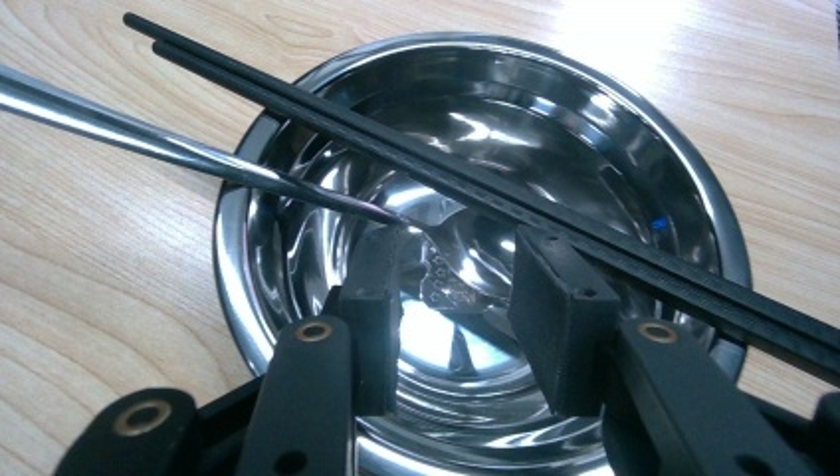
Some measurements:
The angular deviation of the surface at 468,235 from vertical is 62 degrees.
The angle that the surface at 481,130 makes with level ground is 41 degrees.
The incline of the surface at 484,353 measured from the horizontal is 3 degrees.
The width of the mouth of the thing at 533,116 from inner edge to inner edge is 12.2 cm.
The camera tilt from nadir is 29 degrees.
